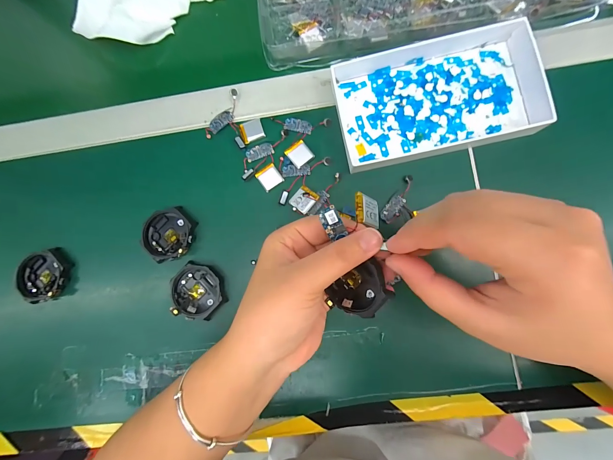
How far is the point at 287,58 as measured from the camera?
27.8cm

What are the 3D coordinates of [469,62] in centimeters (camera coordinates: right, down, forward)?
(15.7, -16.0, 25.7)

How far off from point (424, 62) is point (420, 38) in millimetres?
33

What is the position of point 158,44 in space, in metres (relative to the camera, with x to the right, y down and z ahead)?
(-0.172, -0.215, 0.312)

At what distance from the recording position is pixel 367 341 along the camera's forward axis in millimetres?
244

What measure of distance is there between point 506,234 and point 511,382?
203 mm

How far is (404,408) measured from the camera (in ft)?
0.763

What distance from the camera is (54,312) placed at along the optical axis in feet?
0.915

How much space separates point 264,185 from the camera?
0.869 ft

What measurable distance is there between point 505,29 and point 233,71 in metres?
0.301

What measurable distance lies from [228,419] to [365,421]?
0.427ft

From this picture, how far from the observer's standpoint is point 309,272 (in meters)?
0.151

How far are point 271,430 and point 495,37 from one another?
416mm

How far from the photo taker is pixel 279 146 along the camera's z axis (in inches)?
10.69

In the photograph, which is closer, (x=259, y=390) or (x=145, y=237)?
(x=259, y=390)

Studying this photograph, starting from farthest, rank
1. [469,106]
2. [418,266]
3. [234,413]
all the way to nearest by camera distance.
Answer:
[469,106] > [234,413] > [418,266]

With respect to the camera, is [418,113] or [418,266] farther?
[418,113]

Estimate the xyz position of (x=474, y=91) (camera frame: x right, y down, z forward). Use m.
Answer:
(0.160, -0.132, 0.255)

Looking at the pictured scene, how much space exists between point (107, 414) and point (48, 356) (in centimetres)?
9.5

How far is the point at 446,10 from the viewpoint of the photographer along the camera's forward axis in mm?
263

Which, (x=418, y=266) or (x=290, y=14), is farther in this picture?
(x=290, y=14)

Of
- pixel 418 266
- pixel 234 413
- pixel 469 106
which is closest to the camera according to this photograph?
pixel 418 266

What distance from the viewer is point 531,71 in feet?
0.774
